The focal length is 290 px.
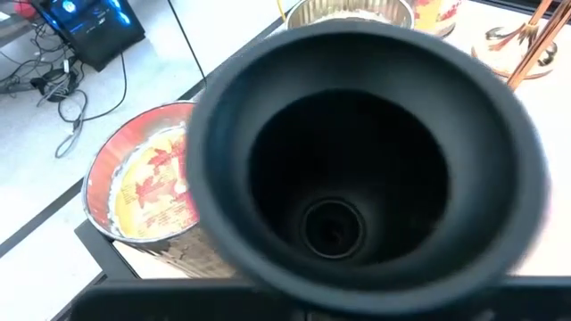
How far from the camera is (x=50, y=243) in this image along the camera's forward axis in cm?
132.5

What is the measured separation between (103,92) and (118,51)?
38.5 cm

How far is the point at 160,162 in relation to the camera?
145mm

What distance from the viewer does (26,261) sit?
1296mm

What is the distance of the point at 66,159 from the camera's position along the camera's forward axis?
5.183ft

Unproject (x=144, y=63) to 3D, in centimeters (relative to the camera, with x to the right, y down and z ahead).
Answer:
(-95.7, -66.7, 191.8)

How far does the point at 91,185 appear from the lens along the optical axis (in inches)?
5.19

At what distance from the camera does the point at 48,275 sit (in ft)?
4.090

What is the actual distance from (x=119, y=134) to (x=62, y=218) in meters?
1.620

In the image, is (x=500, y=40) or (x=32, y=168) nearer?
(x=500, y=40)

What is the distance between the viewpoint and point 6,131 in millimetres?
1752

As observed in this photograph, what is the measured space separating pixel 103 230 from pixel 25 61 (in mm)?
2714

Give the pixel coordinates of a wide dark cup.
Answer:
(358, 152)

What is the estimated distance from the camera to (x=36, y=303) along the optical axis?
119.1 cm

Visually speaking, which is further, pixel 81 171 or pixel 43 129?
pixel 43 129

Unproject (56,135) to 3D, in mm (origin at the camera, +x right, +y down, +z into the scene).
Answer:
(-1359, -161, 1678)

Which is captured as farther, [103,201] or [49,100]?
[49,100]

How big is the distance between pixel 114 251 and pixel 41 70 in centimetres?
249.9
